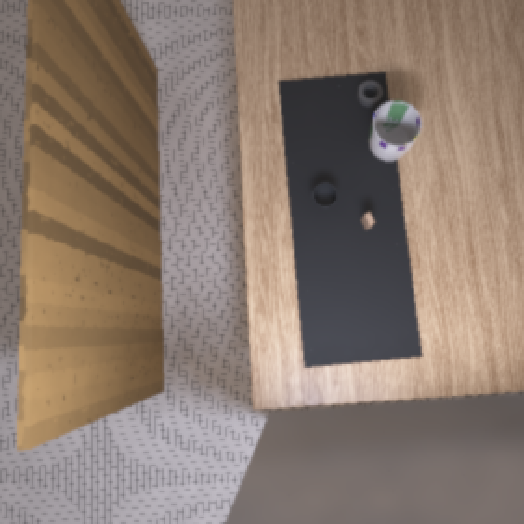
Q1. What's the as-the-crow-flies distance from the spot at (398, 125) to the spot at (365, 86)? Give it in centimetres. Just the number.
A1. 11.1

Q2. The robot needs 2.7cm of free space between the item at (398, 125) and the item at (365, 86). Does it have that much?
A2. yep

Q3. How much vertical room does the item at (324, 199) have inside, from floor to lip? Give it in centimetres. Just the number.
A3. 3.9

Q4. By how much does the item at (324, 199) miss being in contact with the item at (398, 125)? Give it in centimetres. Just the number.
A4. 11.9

